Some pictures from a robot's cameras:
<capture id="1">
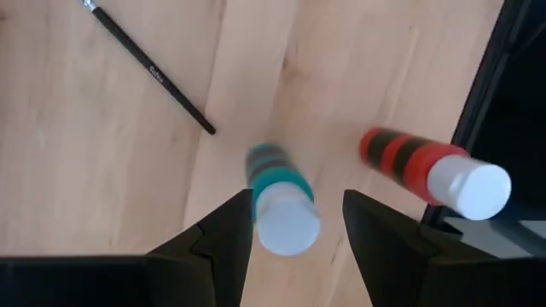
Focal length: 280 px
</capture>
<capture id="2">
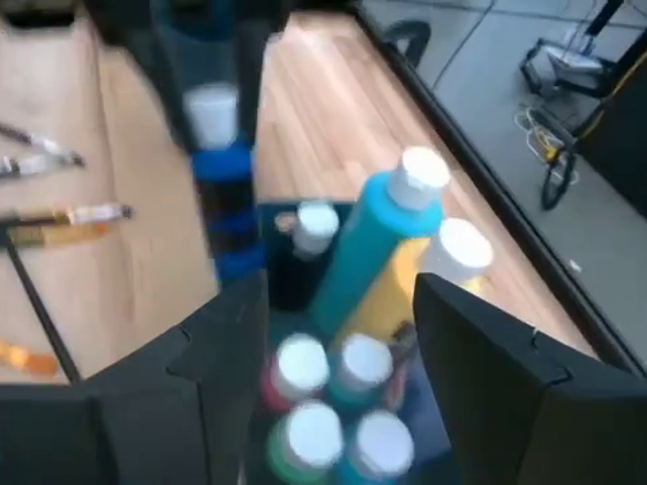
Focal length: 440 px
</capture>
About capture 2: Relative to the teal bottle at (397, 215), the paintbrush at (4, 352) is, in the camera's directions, 10 inches left, 3 inches down and 1 inch forward.
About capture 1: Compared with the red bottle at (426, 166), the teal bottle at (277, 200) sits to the left in the photo.
